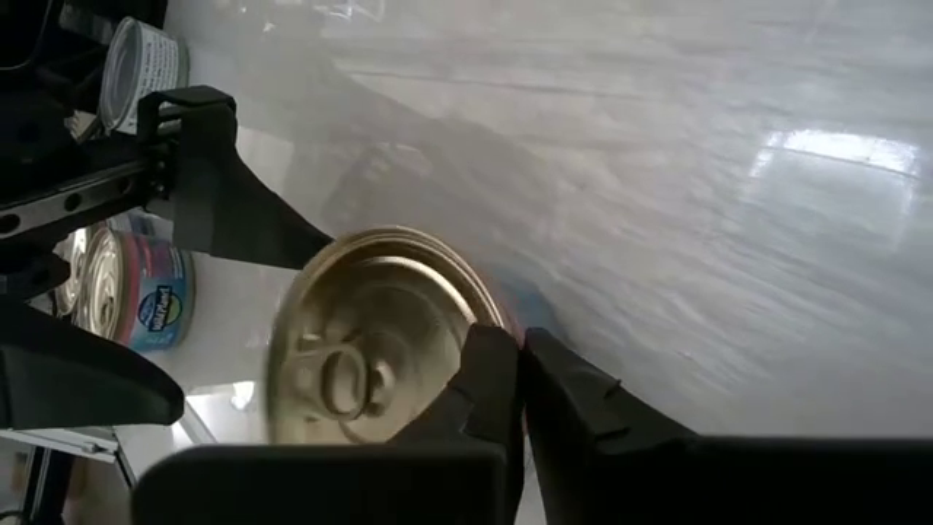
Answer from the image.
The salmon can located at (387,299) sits 0.04 m from the gripper's fingertips.
